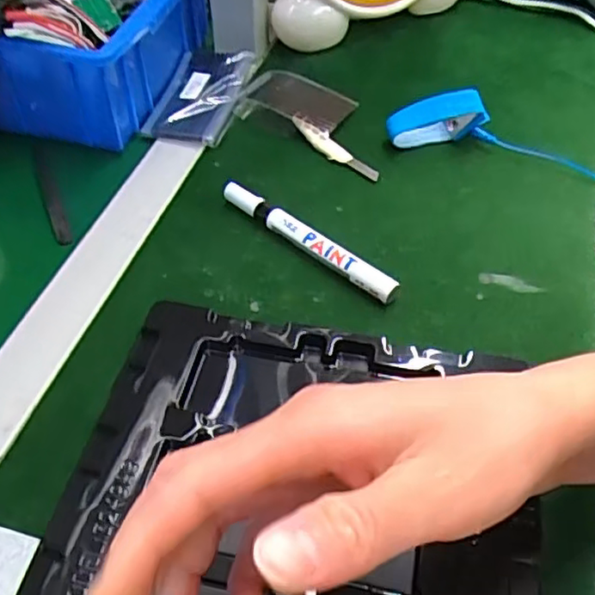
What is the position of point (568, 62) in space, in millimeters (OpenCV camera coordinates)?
(240, -208, 557)

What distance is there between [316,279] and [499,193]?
6.17 inches

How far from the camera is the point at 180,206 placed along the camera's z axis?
17.23 inches

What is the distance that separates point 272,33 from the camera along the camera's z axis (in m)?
0.562

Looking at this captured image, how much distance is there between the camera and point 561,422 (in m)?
0.202

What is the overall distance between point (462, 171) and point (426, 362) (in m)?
0.187

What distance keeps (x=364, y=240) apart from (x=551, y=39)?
31.9cm

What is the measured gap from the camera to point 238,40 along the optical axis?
54.9 centimetres

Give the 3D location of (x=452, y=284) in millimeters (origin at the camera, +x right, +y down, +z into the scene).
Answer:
(98, -8, 397)

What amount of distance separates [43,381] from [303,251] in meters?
0.174

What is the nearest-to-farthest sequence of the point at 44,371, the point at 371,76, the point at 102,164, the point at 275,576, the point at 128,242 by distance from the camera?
the point at 275,576
the point at 44,371
the point at 128,242
the point at 102,164
the point at 371,76

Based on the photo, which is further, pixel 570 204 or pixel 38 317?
pixel 570 204

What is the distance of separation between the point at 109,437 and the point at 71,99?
10.30 inches

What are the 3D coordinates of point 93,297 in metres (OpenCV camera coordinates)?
(-0.127, 0.000, 0.392)

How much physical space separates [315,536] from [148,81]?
41.5 centimetres

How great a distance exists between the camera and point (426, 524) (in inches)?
6.81

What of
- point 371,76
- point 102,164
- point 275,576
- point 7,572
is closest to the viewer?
point 275,576

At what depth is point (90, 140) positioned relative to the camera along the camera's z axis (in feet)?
1.574

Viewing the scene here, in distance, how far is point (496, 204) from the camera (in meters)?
0.446

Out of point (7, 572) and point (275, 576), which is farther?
point (7, 572)

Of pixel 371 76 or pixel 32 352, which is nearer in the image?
pixel 32 352

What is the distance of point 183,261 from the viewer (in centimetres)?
40.6

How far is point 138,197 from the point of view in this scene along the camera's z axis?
0.449m
